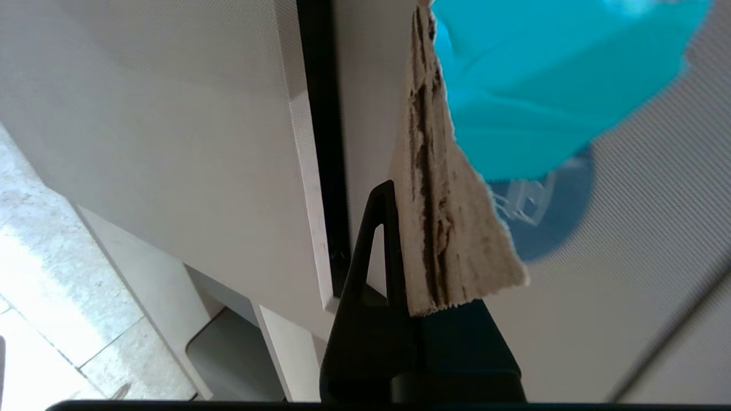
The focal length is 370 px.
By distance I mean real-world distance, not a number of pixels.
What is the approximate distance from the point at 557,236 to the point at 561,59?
0.08m

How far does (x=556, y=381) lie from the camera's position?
0.746ft

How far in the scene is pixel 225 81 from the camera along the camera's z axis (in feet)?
0.69

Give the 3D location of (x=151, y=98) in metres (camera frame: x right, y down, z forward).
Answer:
(-0.150, -0.077, 0.261)

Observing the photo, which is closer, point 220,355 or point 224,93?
point 224,93

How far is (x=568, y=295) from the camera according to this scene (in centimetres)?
18.3

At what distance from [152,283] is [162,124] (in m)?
0.64

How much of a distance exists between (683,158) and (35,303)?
0.86 metres

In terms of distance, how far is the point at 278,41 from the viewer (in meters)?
0.18

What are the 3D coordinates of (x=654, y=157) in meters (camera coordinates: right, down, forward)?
(0.097, -0.017, 0.126)

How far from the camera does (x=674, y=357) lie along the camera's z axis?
0.17 m

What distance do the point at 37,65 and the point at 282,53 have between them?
0.28 metres

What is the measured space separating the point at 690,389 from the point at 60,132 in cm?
54.5

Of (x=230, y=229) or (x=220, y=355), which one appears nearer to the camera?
(x=230, y=229)

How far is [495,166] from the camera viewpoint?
153mm

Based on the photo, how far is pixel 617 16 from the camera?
0.11 meters

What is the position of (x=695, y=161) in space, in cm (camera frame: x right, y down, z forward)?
(10.5, -1.5, 12.0)

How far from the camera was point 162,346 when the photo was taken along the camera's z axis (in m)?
0.90

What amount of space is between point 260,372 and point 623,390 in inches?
30.08

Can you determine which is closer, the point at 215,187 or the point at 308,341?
the point at 215,187

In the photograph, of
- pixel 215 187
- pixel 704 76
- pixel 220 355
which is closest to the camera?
pixel 704 76

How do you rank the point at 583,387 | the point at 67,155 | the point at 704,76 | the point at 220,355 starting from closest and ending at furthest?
the point at 704,76, the point at 583,387, the point at 67,155, the point at 220,355

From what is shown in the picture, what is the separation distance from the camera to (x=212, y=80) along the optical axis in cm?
21.6
